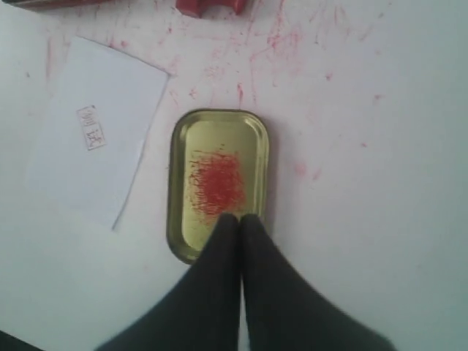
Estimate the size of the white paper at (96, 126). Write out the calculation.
True size ≈ 15.2 cm
Opposite edges: (69, 207), (121, 53)
Size in the image = √((121 - 69)² + (207 - 53)²) = 163 px
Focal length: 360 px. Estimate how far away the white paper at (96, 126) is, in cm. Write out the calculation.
Distance from the camera = focal length × true size / size in the image = 360 × 15.2 / 163 = 33.6 cm
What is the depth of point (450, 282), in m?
0.267
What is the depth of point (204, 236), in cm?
31.1
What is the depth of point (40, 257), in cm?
35.4
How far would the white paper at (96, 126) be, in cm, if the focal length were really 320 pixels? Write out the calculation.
Distance from the camera = focal length × true size / size in the image = 320 × 15.2 / 163 = 29.8 cm
